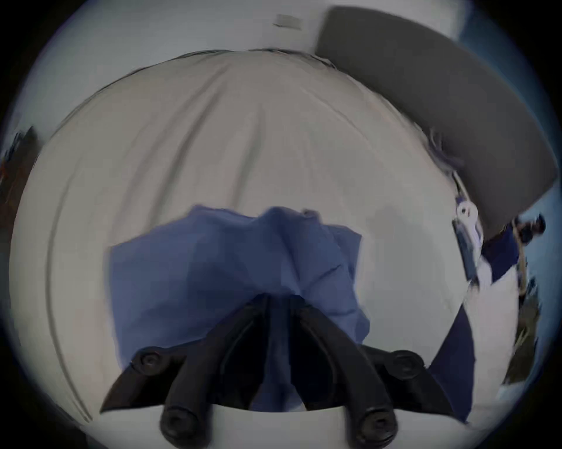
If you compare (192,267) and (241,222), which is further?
(241,222)

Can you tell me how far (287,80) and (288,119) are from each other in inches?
10.12

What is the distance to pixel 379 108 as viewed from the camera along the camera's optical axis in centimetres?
41.6

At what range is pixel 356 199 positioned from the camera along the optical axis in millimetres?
198

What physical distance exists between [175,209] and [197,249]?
0.058m

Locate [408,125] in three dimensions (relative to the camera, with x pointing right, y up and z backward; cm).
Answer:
(46.1, 36.3, -41.8)

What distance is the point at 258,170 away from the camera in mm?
188

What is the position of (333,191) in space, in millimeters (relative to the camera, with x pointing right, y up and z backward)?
(64, 42, -196)

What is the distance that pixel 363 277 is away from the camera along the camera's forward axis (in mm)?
159

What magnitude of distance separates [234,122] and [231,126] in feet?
0.044

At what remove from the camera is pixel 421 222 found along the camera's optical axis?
211 mm

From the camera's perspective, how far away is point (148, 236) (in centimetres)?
12.5

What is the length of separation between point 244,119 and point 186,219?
19.5cm

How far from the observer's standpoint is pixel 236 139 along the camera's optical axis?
0.206 metres

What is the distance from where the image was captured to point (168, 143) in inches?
7.38

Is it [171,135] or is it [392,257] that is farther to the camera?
[171,135]

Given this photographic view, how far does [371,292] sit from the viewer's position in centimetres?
15.4

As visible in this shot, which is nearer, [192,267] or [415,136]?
[192,267]

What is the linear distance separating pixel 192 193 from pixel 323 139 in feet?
0.694

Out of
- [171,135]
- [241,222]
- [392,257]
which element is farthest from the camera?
[171,135]

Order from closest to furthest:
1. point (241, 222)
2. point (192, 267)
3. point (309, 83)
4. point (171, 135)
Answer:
point (192, 267), point (241, 222), point (171, 135), point (309, 83)

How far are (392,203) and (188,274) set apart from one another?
26.8 centimetres

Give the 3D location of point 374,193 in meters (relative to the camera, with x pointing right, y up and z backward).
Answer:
(0.131, 0.046, -0.210)
